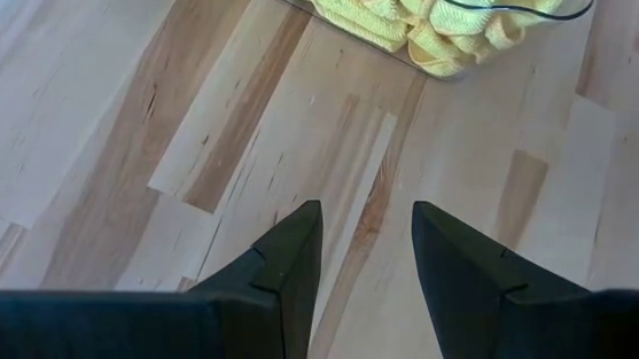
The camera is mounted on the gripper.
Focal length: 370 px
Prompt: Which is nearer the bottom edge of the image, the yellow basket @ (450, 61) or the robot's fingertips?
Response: the robot's fingertips

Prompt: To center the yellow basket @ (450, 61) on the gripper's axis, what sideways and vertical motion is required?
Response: 0.065 metres to the right; 0.030 metres up

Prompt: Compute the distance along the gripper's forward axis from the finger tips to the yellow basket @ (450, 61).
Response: about 0.162 metres

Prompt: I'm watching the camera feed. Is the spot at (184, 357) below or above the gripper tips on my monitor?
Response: below

